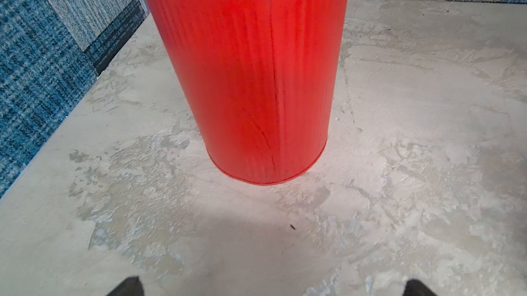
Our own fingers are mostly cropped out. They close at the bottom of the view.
Does the extended centerline of the gripper come within 3 cm of the red pot at [254, 62]?
[A] No
[B] Yes
A

If the hand keeps moving straight where it points, how far until the fingertips are level with the red pot at [254, 62]?
[A] 5.6 cm
[B] 3.0 cm
A

